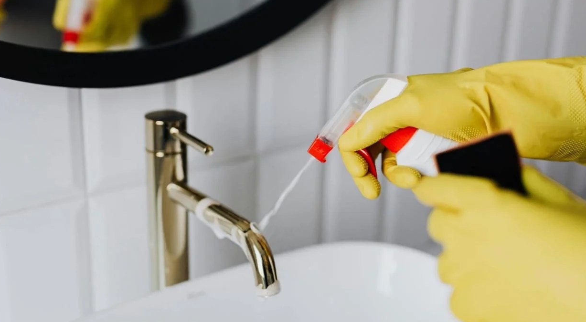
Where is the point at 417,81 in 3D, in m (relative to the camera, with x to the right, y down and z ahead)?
(0.09, -0.06, 0.54)

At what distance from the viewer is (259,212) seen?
80 centimetres

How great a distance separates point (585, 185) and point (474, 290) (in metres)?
0.85

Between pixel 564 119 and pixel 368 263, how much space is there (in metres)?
0.24

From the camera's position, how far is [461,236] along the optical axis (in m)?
0.43

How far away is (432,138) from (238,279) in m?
0.24

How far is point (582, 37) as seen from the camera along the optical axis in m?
1.11

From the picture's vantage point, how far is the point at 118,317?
575mm

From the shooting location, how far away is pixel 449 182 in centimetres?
41

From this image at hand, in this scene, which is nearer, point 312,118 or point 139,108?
point 139,108

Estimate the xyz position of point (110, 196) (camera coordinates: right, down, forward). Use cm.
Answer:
(-17, 3, 68)

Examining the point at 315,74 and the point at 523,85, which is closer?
the point at 523,85

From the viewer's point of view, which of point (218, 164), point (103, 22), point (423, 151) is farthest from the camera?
point (218, 164)

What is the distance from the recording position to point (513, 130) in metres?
0.55

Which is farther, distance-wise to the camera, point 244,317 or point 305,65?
point 305,65

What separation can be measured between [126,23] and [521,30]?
0.61 meters

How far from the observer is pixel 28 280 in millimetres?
648

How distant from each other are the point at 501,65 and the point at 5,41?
40cm

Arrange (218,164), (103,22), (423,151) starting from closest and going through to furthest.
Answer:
(423,151), (103,22), (218,164)

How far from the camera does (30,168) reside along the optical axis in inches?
24.5

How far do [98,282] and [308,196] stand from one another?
262 mm

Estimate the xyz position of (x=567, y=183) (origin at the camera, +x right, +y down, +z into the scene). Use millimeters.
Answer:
(446, 36, 1153)

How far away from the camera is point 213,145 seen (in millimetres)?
741
